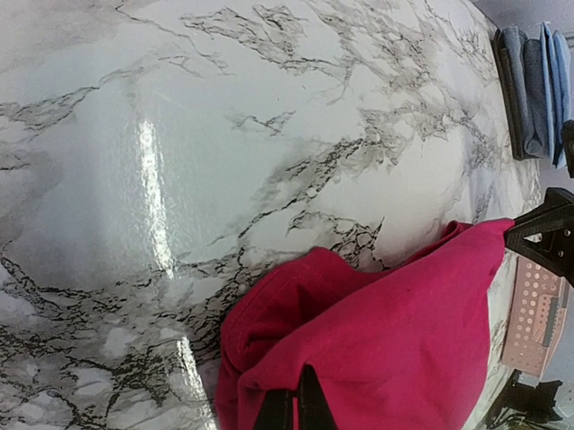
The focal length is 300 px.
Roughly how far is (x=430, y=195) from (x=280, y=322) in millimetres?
160

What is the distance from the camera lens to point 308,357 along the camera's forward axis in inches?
3.75

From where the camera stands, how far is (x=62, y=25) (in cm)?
8.4

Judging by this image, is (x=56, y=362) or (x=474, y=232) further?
(x=474, y=232)

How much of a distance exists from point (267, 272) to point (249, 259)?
0.012 meters

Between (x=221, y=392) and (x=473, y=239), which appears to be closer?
(x=221, y=392)

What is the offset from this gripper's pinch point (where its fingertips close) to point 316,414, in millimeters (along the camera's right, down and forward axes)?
(5, -6, -30)

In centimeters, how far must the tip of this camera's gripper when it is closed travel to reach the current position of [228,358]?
4.6

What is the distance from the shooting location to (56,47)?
8.4 cm

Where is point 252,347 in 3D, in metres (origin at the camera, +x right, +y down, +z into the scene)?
(-0.018, 0.058, 0.130)

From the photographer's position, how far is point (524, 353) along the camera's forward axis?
359 mm

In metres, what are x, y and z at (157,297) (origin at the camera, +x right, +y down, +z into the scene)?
(-0.057, 0.032, 0.116)

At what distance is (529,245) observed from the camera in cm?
22.0

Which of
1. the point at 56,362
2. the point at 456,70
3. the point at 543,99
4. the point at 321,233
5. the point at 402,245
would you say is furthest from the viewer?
the point at 543,99

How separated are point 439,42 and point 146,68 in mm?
273

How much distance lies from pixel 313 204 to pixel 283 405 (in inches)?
4.25

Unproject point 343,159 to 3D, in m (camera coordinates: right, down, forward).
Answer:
(0.029, -0.036, 0.169)

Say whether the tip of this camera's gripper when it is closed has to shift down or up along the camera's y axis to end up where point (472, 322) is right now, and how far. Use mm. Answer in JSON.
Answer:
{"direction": "down", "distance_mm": 40}

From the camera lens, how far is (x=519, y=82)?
1.094ft

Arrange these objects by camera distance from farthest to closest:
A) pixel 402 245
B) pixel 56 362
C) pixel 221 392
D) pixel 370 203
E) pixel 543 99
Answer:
pixel 543 99 > pixel 402 245 > pixel 370 203 > pixel 221 392 > pixel 56 362

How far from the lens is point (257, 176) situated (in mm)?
140

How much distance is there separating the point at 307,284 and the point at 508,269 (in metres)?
0.383

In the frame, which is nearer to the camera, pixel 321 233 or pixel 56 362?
pixel 56 362

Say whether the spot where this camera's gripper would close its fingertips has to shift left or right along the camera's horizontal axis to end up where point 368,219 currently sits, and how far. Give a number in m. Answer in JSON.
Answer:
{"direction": "right", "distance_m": 0.045}

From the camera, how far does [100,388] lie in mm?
100

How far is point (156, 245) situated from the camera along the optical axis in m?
0.116

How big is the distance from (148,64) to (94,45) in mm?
27
